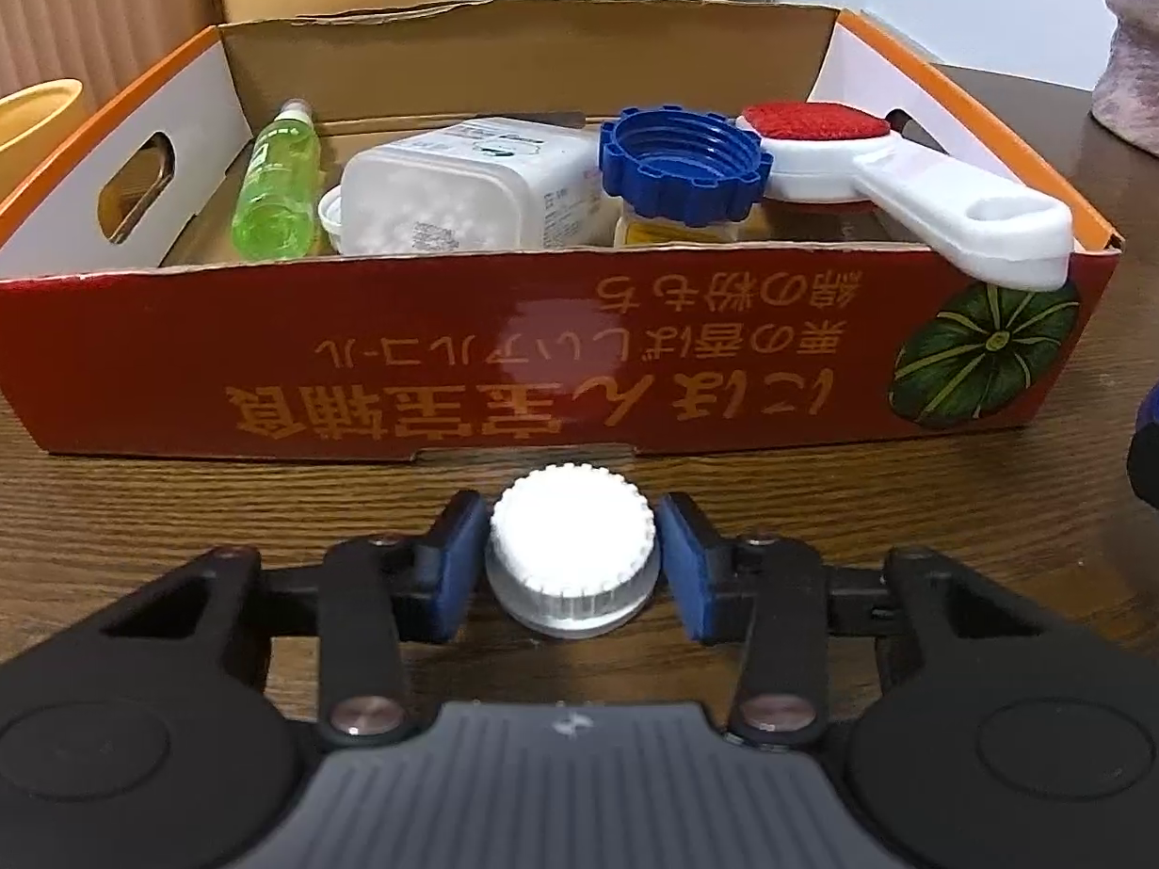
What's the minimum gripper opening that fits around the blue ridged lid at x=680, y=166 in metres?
0.050 m

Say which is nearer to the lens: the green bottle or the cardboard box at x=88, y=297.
the cardboard box

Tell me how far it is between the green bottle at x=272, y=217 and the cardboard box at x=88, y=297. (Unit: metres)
0.107 m

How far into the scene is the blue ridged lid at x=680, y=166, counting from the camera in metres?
0.209 m

